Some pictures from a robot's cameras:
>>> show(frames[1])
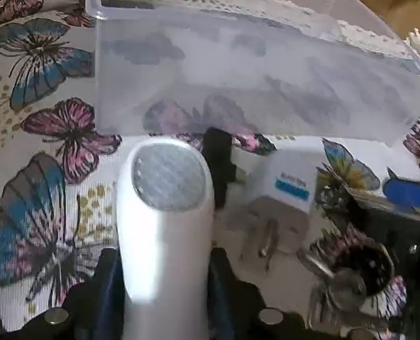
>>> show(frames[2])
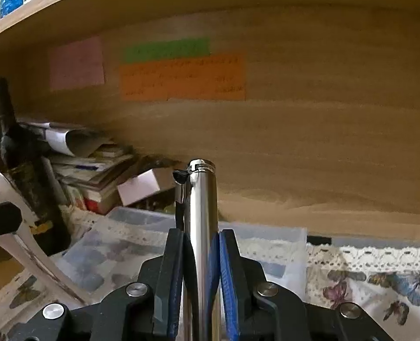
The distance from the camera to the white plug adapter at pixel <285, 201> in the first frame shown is 12 cm.
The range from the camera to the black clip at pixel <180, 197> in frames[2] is 13 cm.
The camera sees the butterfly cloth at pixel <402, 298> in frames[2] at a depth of 24 cm.
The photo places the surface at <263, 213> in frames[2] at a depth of 43 cm.
